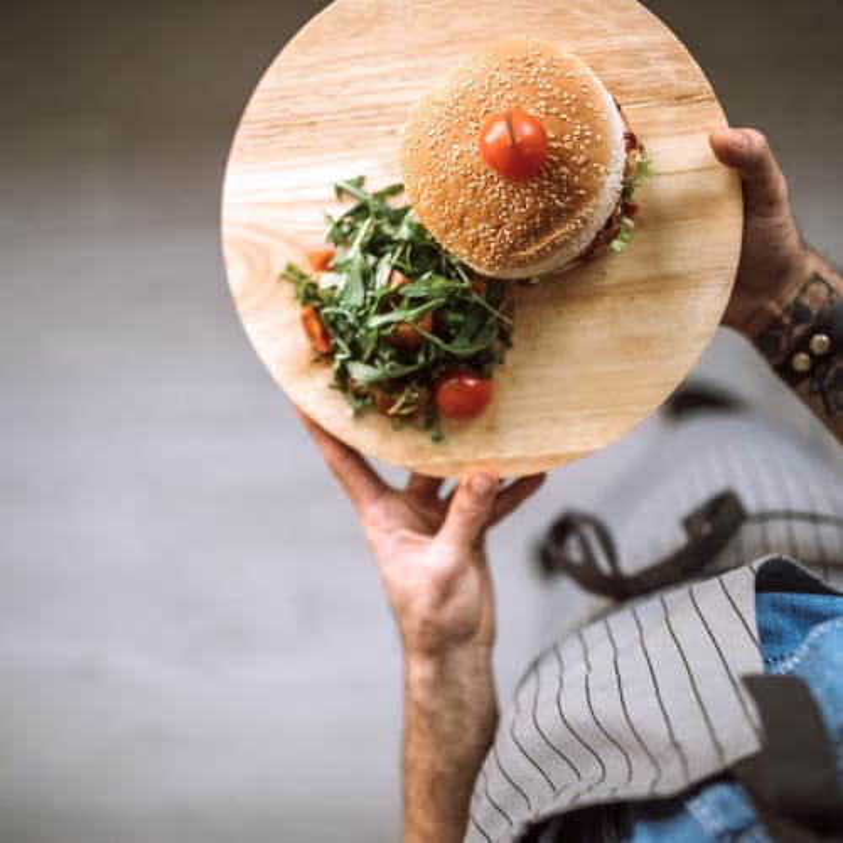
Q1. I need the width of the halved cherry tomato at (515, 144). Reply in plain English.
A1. The real width of the halved cherry tomato at (515, 144) is roughly 0.031 m.

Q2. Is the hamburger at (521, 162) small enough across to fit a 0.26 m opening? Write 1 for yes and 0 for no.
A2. 1

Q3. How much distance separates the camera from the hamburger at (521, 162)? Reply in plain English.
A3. The camera sees the hamburger at (521, 162) at a depth of 0.533 m.

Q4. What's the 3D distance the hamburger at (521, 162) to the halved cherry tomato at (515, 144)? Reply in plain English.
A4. The actual distance between the hamburger at (521, 162) and the halved cherry tomato at (515, 144) is close to 0.009 m.

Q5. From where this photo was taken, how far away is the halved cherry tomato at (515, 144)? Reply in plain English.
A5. The camera depth at the halved cherry tomato at (515, 144) is 0.529 m.

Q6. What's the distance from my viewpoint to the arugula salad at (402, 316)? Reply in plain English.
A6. In camera coordinates, the arugula salad at (402, 316) has a depth of 0.607 m.

